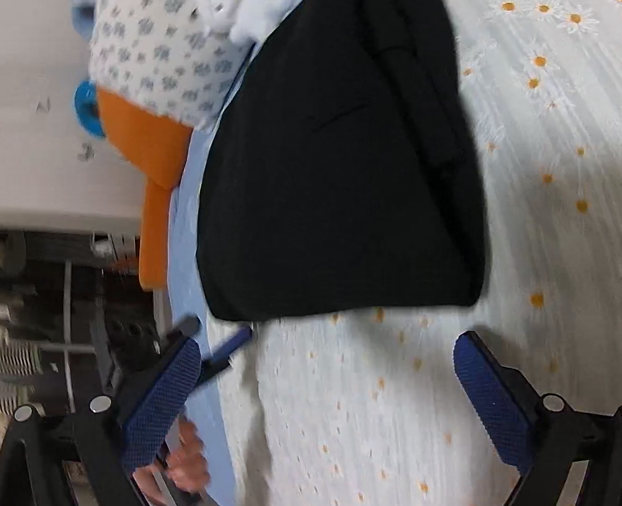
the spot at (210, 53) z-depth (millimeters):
461
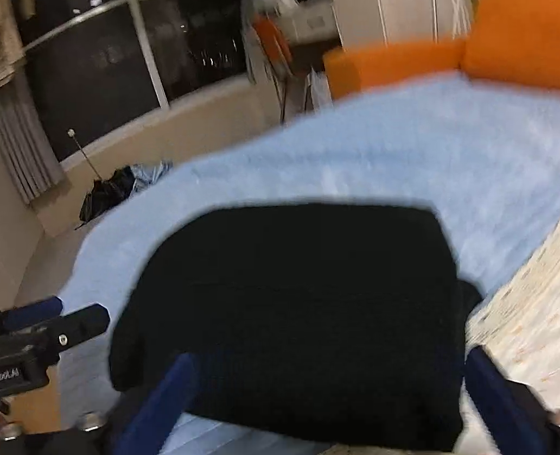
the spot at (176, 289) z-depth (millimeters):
269
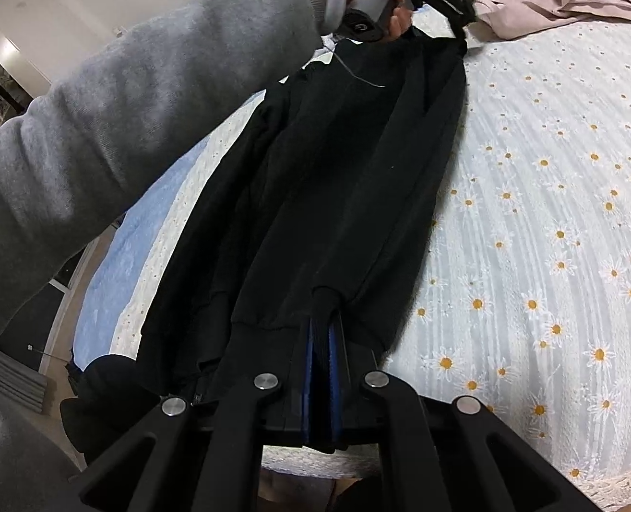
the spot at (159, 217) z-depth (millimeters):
740
